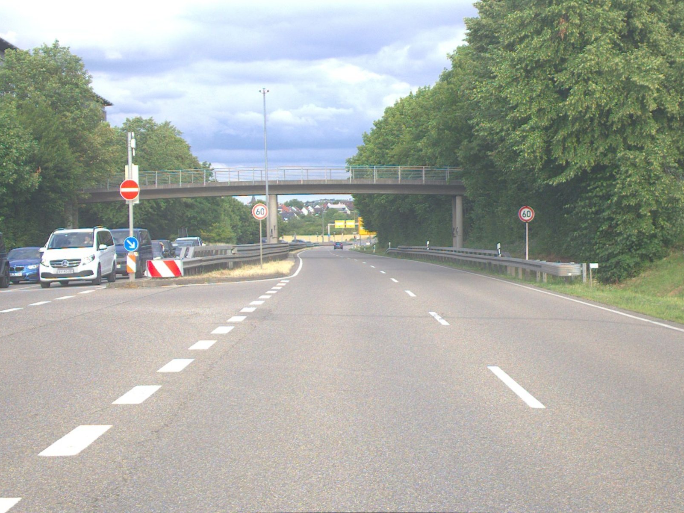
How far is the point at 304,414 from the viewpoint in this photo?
12411 mm

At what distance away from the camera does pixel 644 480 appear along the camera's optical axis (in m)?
9.13

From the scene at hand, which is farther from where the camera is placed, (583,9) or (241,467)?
(583,9)

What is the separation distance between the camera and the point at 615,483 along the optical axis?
9.09 metres

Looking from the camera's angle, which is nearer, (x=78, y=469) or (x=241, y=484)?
(x=241, y=484)

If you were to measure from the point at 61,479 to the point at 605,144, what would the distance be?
130 feet

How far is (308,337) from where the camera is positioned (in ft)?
70.5

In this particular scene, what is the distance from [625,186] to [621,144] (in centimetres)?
135

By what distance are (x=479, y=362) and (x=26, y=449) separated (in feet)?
26.4

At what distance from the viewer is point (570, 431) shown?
1144 centimetres

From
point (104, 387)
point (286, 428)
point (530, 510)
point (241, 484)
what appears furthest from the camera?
point (104, 387)

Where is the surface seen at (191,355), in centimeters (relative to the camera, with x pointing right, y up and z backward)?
(-189, -123, -1844)

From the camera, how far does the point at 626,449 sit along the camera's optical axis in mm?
10448

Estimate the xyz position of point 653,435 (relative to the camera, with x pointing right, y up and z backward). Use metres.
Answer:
(2.39, -1.37, -11.24)

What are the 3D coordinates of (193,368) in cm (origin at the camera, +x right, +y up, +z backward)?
(-167, -125, -1654)

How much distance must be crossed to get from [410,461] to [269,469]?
38.4 inches

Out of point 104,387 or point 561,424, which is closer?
point 561,424

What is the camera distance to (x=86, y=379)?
50.6ft

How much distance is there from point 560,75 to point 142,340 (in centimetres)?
2932

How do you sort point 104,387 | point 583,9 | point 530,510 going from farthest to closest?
point 583,9 → point 104,387 → point 530,510

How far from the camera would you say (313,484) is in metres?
8.93

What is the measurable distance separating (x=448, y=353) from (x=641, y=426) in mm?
7029

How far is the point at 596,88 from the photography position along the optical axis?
45706 millimetres
